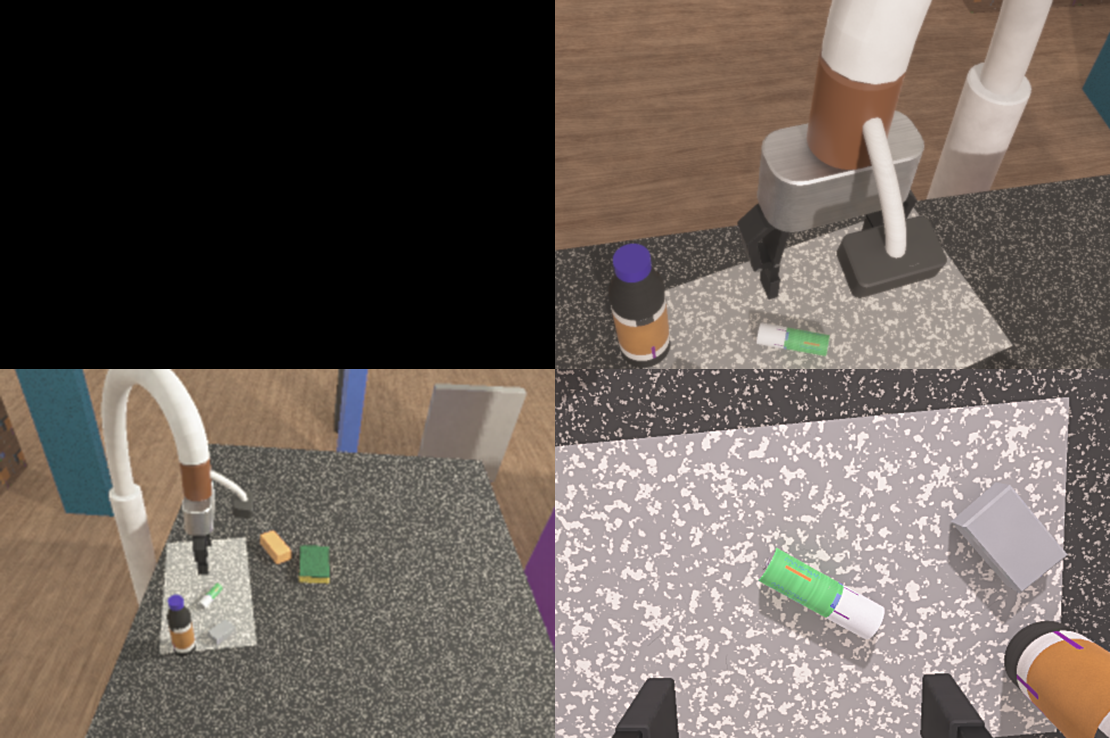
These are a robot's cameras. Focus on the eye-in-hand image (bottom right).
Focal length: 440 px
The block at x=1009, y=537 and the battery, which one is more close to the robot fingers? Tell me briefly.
Nearer: the battery
